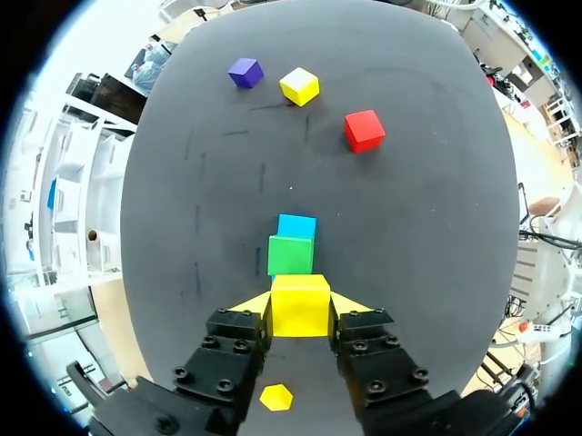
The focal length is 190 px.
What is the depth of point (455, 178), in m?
0.165
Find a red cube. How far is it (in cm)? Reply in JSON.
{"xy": [365, 131], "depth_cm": 15.3}
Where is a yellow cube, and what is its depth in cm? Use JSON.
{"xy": [300, 85], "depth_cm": 16.2}
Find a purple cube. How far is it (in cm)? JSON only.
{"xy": [245, 72], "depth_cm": 17.3}
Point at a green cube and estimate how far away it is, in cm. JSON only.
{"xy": [289, 253], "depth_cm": 13.2}
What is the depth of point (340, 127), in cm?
18.6
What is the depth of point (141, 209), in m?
0.230
